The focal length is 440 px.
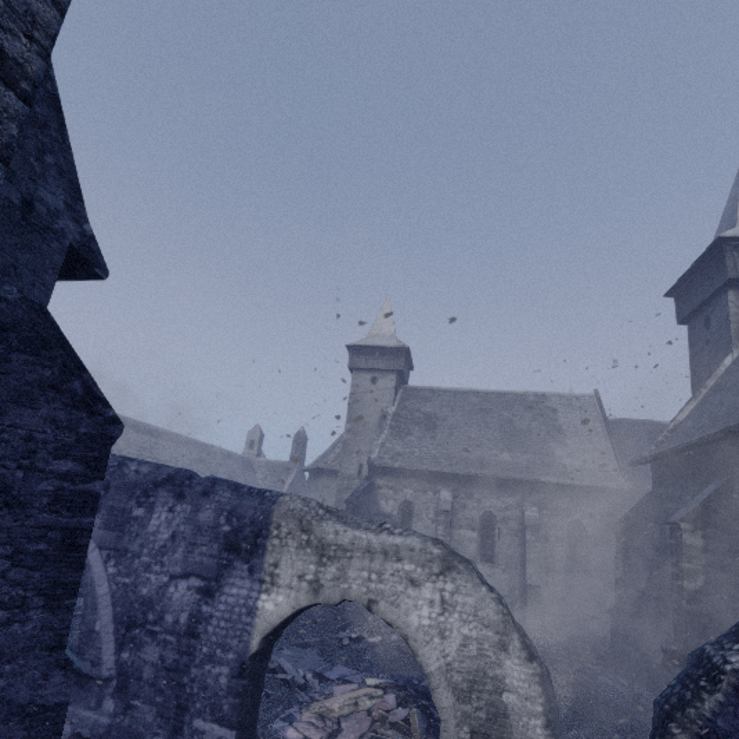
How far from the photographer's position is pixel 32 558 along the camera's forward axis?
15.4ft

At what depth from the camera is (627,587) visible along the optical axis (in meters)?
14.7

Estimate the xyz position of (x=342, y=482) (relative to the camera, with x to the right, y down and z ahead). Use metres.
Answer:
(-1.75, 7.25, 27.85)

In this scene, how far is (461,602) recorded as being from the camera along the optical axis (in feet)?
19.4

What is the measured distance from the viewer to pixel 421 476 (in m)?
24.7

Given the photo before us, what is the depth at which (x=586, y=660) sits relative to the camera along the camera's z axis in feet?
49.2

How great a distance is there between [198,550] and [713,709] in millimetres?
6811

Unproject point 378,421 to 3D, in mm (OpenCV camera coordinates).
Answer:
(553, 3478, 28865)

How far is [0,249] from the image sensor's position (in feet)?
16.0

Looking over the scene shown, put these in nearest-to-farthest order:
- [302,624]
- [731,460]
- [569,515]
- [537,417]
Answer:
[731,460] → [302,624] → [569,515] → [537,417]

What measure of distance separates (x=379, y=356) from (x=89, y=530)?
25.7m

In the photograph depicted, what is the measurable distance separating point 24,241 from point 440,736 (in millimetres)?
7880

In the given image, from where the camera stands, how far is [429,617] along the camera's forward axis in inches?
234

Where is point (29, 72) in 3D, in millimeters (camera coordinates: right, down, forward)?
(-2091, -1815, 2736)

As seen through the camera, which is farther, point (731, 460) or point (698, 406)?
point (698, 406)

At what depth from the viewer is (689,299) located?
1881 centimetres

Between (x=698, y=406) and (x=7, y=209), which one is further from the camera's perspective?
(x=698, y=406)

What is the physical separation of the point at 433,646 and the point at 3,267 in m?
7.01

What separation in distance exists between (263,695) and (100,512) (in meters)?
5.12

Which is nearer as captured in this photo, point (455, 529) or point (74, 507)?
point (74, 507)

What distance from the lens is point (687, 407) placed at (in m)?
15.6

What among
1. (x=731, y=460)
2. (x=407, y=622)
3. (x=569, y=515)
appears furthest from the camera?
(x=569, y=515)

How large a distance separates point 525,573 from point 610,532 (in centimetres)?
485
